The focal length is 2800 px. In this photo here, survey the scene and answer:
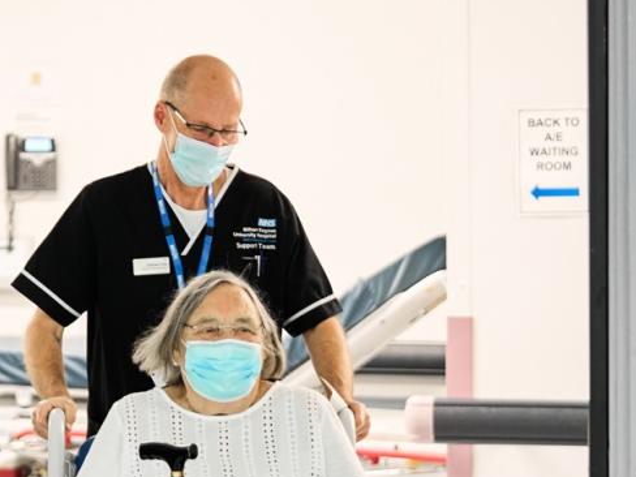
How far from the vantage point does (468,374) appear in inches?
376

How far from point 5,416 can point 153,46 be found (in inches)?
79.3

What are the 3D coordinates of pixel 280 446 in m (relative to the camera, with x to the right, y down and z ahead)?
(-0.08, 0.45, 6.07)

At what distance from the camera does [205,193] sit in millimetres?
6991

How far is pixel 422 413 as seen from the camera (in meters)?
9.07

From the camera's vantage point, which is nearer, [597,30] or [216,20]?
[597,30]

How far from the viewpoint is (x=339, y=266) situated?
38.9 ft

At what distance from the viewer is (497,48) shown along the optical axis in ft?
30.7

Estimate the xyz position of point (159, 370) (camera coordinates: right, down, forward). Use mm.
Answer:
(-353, 295, 6229)

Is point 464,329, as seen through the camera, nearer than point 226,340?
No

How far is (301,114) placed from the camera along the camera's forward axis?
11849 millimetres

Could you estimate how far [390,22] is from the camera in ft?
38.1

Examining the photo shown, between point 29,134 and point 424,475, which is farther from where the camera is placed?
point 29,134

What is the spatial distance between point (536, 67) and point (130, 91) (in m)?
3.34

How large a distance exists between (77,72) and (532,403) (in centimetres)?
399

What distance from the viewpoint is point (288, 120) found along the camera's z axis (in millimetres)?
11895

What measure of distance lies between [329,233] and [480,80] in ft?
8.38

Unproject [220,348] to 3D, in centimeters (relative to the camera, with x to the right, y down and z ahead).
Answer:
(-21, 23, 595)

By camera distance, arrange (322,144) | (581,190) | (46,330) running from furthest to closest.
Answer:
(322,144), (581,190), (46,330)

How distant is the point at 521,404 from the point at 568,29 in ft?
4.21

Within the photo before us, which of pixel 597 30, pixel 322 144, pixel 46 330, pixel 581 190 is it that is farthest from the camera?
pixel 322 144

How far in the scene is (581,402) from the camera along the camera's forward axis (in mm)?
9121

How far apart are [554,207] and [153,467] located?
3.62 metres
